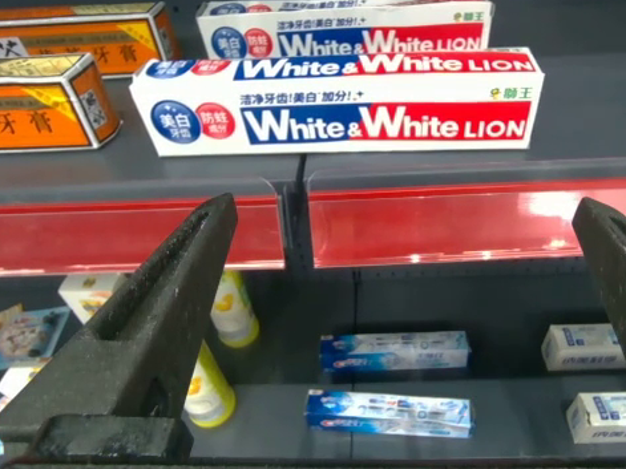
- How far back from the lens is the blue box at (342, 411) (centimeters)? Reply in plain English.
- Approximately 53.1 cm.
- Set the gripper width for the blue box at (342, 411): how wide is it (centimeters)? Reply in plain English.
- Somewhere near 4.8 cm.
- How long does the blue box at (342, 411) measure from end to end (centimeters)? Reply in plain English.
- It comes to about 20.3 cm.
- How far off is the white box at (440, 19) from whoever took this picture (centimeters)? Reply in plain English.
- Depth: 30.4 cm.
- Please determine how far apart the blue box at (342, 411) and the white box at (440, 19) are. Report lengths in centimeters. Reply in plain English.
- About 43.9 cm, straight-line.
